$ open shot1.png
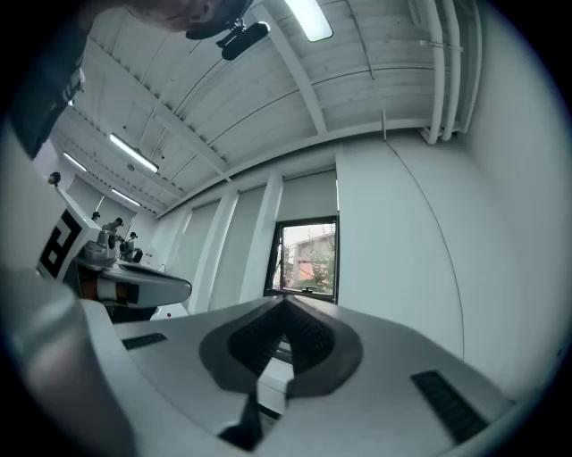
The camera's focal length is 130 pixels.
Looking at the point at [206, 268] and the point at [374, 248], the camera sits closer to the point at [374, 248].
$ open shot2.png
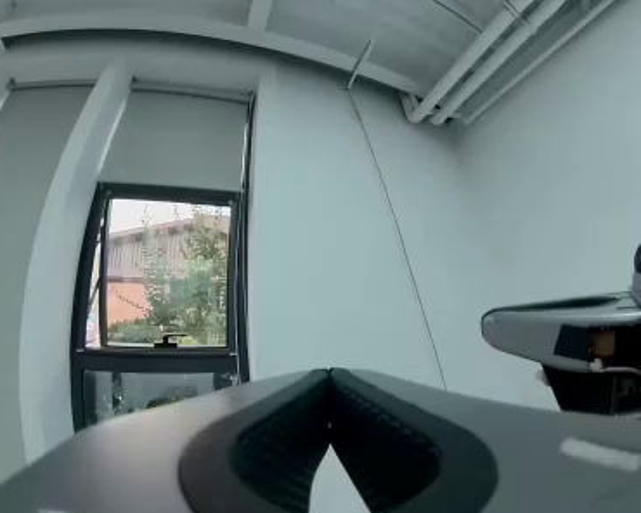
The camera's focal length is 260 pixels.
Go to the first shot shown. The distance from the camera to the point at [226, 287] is 152 cm.
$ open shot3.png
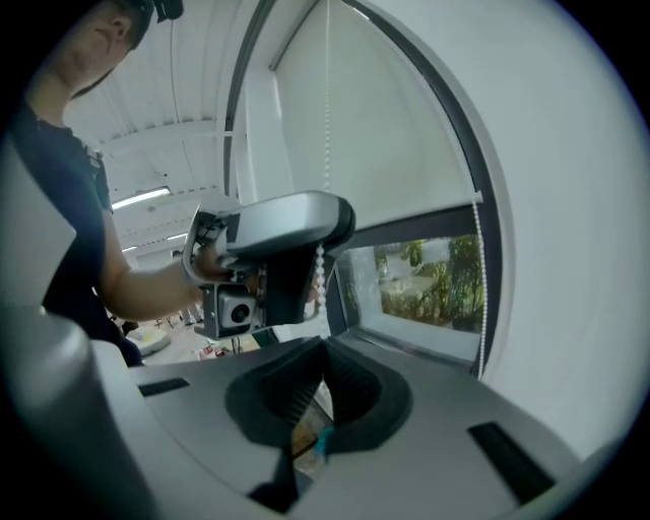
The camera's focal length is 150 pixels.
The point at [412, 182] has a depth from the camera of 34 cm.
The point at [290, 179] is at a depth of 78 cm.
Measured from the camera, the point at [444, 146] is 25 cm away.
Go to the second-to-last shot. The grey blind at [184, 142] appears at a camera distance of 125 cm.
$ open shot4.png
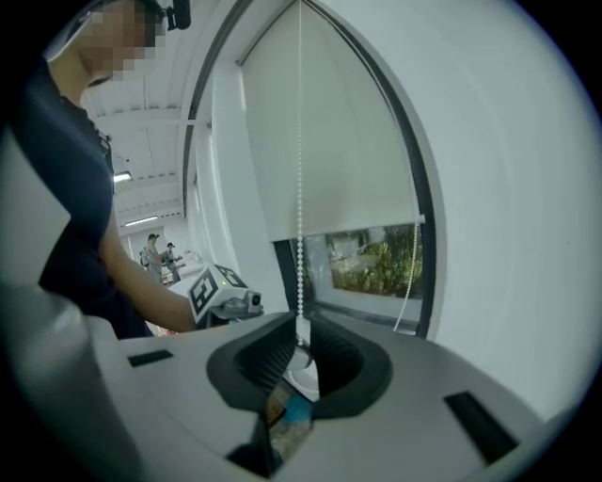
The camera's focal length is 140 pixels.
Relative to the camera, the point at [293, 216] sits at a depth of 67 cm.
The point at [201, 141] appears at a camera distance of 126 cm.
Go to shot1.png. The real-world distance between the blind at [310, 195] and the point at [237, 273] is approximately 128 cm.
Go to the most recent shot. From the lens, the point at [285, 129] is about 55 cm away.
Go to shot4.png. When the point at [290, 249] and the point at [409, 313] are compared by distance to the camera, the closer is the point at [409, 313].
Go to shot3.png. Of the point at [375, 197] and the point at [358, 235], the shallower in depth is the point at [375, 197].
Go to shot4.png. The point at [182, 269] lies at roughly 201 cm from the camera.
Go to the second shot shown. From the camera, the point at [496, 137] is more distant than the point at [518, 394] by 30 cm.
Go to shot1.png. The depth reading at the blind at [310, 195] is 154 cm.
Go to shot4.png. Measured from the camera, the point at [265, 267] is 81 cm away.
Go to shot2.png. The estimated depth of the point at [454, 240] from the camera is 148 cm.
